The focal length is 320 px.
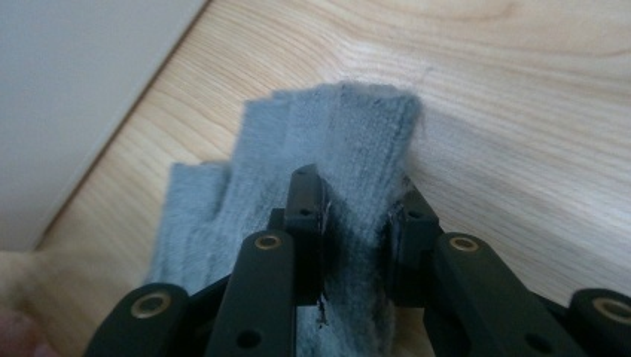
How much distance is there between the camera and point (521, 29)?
120mm

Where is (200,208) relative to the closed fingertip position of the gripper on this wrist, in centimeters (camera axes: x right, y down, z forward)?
(-5.6, 0.4, 1.9)

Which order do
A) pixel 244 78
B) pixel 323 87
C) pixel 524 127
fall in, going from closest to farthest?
pixel 524 127 → pixel 323 87 → pixel 244 78

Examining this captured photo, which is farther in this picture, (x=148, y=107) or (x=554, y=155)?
(x=148, y=107)

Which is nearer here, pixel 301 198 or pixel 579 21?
pixel 301 198

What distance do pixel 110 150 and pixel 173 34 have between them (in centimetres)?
7.4

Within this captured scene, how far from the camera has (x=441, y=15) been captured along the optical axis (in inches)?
5.27

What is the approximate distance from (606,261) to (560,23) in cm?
8.4

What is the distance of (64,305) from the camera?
0.158 metres

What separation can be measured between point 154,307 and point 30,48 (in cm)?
14.3

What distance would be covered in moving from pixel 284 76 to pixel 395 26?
5.4cm

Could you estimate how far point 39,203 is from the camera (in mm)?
167

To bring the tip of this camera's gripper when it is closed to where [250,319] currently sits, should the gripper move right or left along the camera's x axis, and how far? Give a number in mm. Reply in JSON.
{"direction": "left", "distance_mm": 19}

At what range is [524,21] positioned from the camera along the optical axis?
0.121 metres

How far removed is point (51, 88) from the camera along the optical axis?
14.8 cm

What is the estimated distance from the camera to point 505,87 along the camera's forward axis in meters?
0.116

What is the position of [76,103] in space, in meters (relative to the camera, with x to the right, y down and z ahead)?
(-0.118, -0.038, 0.159)

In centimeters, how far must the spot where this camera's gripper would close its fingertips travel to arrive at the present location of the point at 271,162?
3.1

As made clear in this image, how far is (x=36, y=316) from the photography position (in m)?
0.162

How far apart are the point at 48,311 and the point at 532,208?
0.716 feet

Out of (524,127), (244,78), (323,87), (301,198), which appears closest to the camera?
(301,198)

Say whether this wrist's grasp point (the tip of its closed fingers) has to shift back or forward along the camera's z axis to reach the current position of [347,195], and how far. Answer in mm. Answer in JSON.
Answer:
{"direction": "back", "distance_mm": 24}

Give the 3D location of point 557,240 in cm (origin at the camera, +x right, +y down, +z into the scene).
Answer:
(7.4, 1.9, 9.7)

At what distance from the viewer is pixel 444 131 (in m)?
0.119

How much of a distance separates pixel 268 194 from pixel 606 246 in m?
0.105

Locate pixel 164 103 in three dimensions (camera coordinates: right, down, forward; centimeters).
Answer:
(-8.2, -4.2, 17.6)

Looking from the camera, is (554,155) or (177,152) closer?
(554,155)
